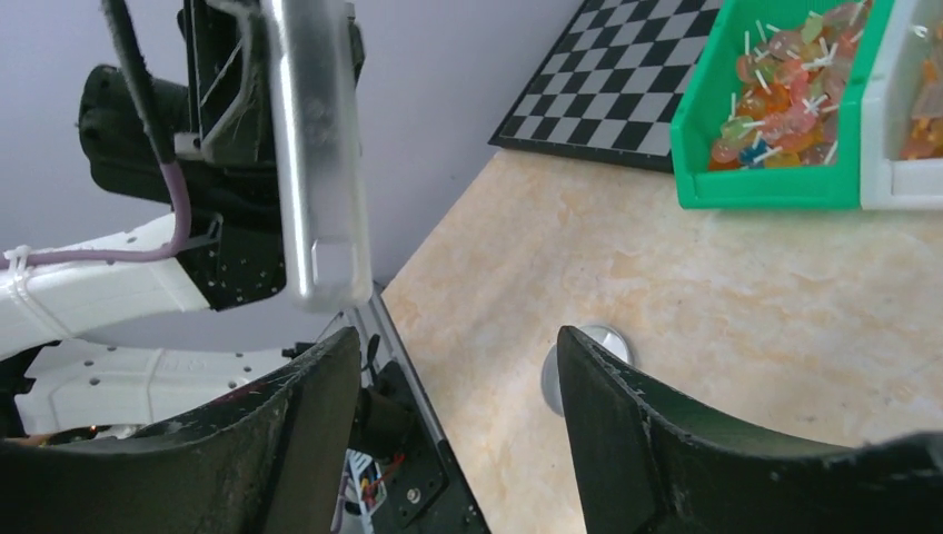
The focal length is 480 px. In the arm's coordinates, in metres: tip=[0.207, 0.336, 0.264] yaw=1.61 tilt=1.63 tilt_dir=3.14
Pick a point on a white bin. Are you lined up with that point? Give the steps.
White bin: at (902, 184)
Going straight down, the gripper lands at: (738, 525)
Gap right in the image ≈ 0.166 m
Gap up in the image ≈ 0.142 m
Image right, in the arm's axes = (cos(yaw), sin(yaw)) = (cos(1.61), sin(1.61)) = (-0.039, 0.999)
Image up, in the arm's axes = (-sin(yaw), cos(yaw)) = (-0.999, -0.039)
Move = gap right × image right + gap up × image up = 0.166 × (-0.039, 0.999) + 0.142 × (-0.999, -0.039) = (-0.148, 0.160) m
Target = tip + move = (0.207, 0.336) + (-0.148, 0.160) = (0.059, 0.496) m
Distance to move = √((-0.148)² + 0.160²) = 0.218 m
Lined up (within 0.02 m)? 0.218 ≥ 0.02, so no
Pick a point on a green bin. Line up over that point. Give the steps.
Green bin: at (813, 188)
Going straight down, the gripper lands at: (738, 525)
Gap right in the image ≈ 0.130 m
Gap up in the image ≈ 0.169 m
Image right, in the arm's axes = (cos(yaw), sin(yaw)) = (cos(1.61), sin(1.61)) = (-0.039, 0.999)
Image up, in the arm's axes = (-sin(yaw), cos(yaw)) = (-0.999, -0.039)
Move = gap right × image right + gap up × image up = 0.130 × (-0.039, 0.999) + 0.169 × (-0.999, -0.039) = (-0.174, 0.123) m
Target = tip + move = (0.207, 0.336) + (-0.174, 0.123) = (0.033, 0.459) m
Distance to move = √((-0.174)² + 0.123²) = 0.213 m
Lined up before moving (within 0.02 m)? 0.213 ≥ 0.02, so no
